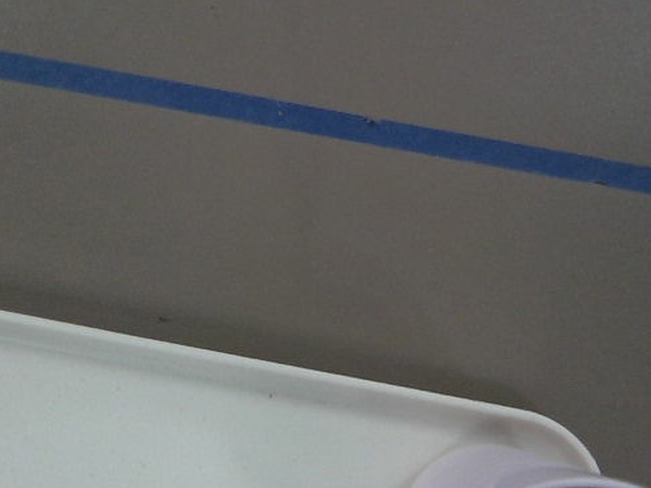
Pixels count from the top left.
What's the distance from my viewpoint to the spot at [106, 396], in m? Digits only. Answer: 0.206
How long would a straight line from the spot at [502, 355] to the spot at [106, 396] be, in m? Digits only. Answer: 0.134
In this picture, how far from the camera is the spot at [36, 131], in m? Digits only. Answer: 0.220
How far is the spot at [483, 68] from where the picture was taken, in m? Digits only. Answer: 0.226
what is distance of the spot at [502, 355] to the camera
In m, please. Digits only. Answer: 0.213
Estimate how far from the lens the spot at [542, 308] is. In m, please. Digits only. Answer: 0.216
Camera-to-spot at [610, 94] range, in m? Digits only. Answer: 0.226
